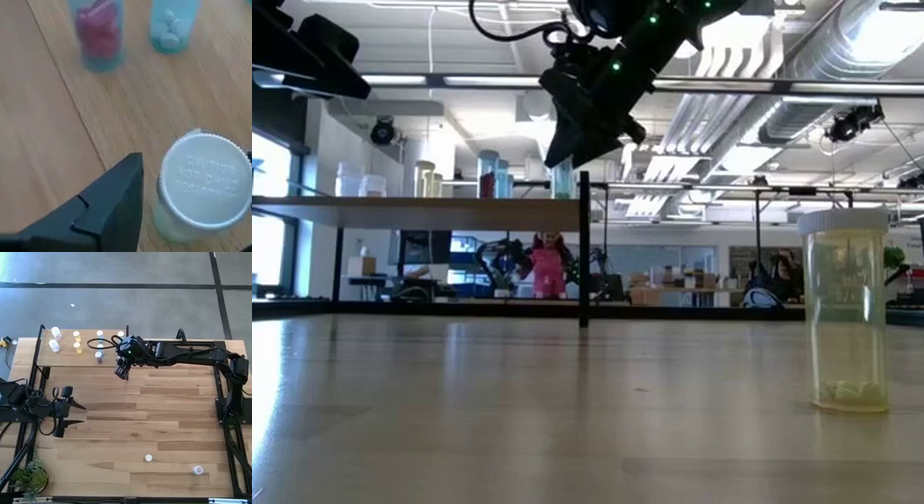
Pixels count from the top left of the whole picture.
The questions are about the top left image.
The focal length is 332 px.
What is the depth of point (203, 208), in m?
0.084
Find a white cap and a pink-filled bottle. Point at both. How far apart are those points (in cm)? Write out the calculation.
White cap: at (205, 180), depth: about 8.7 cm
Pink-filled bottle: at (91, 1), depth: about 12.6 cm
Gap in the image plane: about 7.1 cm
Depth gap = 12.6 - 8.7 = 3.9 cm
Straight-line distance = sqrt(gap in the image plane^2 + depth gap^2) = sqrt(7.1^2 + 3.9^2) = 8.1 cm
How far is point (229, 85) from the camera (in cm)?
17.4
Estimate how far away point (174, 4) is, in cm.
14.9
